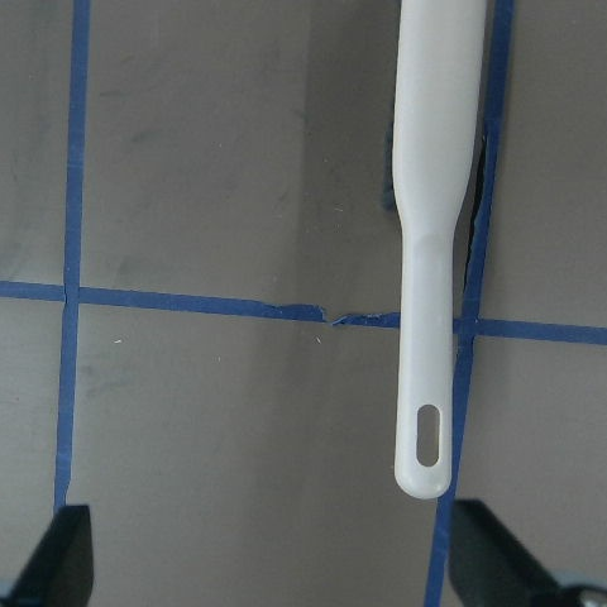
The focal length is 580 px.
- From the hand camera, give the handle at column 425, row 361's vertical offset from the gripper centerline. Measure in cm.
- Around 2.2 cm up, I think.
- Along the gripper's pointing direction, would the handle at column 425, row 361 lie beyond a 5 cm advance? Yes or no?
- yes
- how far left-right is the handle at column 425, row 361 relative to the hand
Measure in cm.
- 8.1 cm right.
